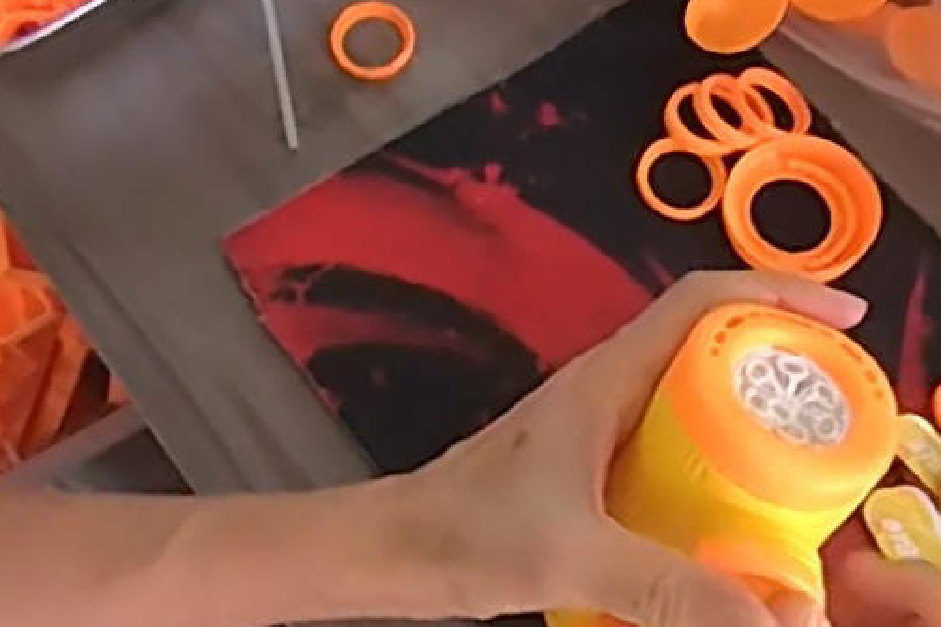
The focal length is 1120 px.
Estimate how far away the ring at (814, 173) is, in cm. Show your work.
Edges: (721, 208), (882, 208)
True size ~ 6.4 cm
Apparent size = 882 - 721 = 161 px
Depth = focal length * true size / apparent size = 1120 * 6.4 / 161 = 44.5 cm
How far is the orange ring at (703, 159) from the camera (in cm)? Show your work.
Edges: (634, 177), (727, 177)
True size ~ 3.7 cm
Apparent size = 727 - 634 = 93 px
Depth = focal length * true size / apparent size = 1120 * 3.7 / 93 = 44.6 cm
